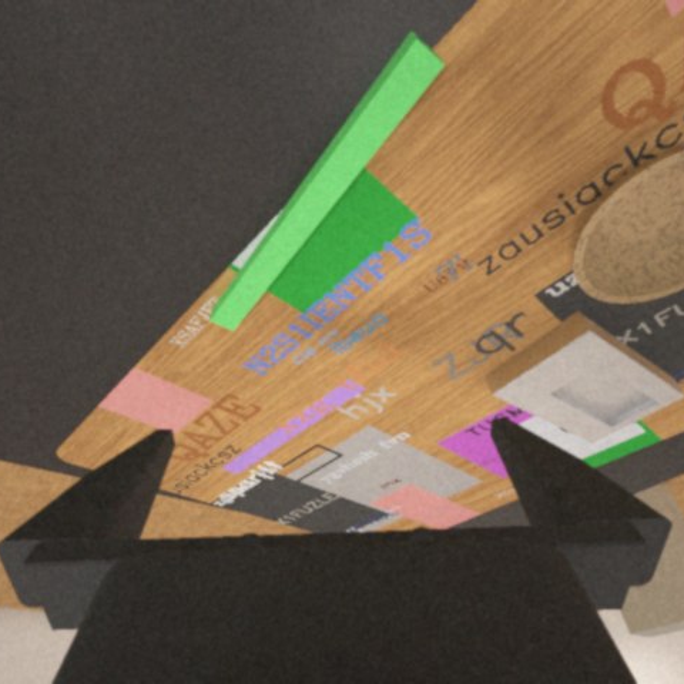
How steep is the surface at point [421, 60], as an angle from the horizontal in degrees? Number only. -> 0
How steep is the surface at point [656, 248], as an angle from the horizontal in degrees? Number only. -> 46
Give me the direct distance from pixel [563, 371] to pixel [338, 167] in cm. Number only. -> 19
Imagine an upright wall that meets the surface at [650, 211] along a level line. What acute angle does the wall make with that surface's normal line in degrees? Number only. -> 0
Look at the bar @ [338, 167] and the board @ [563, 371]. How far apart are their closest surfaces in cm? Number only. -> 16
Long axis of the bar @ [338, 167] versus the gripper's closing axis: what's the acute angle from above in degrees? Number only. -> 53
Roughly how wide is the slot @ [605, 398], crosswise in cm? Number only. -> 3
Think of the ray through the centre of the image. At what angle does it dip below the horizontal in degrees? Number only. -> 43
